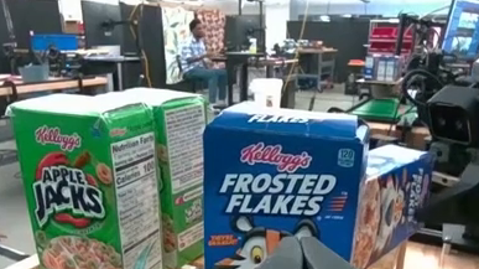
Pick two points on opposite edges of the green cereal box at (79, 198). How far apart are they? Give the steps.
Real size: about 8.4 cm
Edges: (29, 207), (157, 185)
Size in the image = sqrt((157 - 29)^2 + (207 - 185)^2) = 130 px
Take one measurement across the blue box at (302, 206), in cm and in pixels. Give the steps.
Real size: about 7.3 cm
Edges: (204, 207), (356, 206)
Size in the image = sqrt((356 - 204)^2 + (207 - 206)^2) = 152 px
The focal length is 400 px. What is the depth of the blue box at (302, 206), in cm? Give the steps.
Distance from the camera = focal length * real size / size in the image = 400 * 7.3 / 152 = 19.2 cm
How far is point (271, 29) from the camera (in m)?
5.35
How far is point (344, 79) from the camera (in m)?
5.42
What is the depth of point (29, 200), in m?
0.25
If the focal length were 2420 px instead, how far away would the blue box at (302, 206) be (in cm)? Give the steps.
Distance from the camera = focal length * real size / size in the image = 2420 * 7.3 / 152 = 116.2 cm
